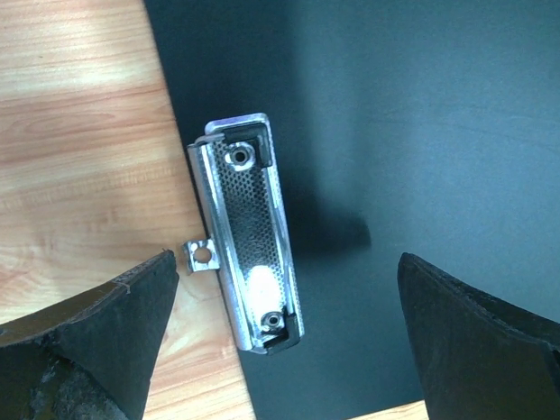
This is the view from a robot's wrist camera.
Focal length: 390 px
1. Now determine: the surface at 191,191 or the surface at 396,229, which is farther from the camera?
surface at 396,229
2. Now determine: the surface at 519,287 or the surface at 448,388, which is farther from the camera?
surface at 519,287
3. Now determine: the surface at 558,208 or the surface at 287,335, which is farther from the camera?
surface at 558,208
